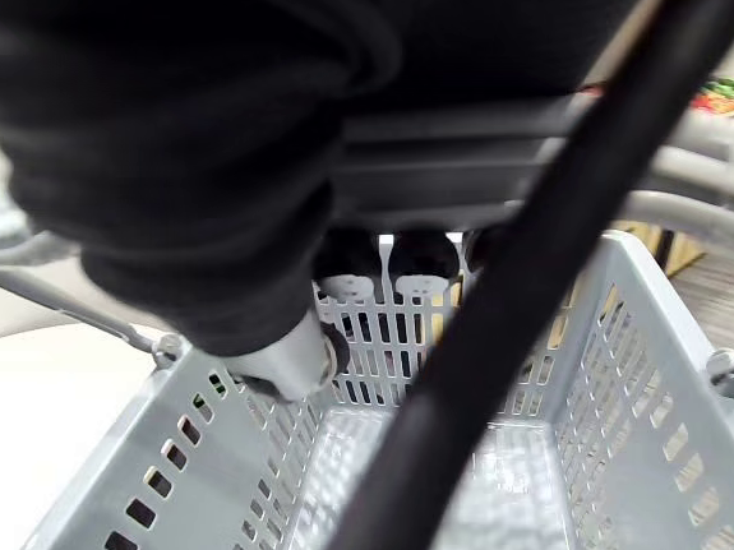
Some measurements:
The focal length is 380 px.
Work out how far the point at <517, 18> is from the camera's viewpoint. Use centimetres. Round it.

Maybe 8 cm.

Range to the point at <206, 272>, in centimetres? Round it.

Roughly 8 cm.

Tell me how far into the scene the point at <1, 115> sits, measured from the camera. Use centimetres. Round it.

Maybe 6 cm.

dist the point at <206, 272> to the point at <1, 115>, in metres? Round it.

Around 0.04 m.

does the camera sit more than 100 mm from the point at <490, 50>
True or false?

False

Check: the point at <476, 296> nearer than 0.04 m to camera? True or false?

False

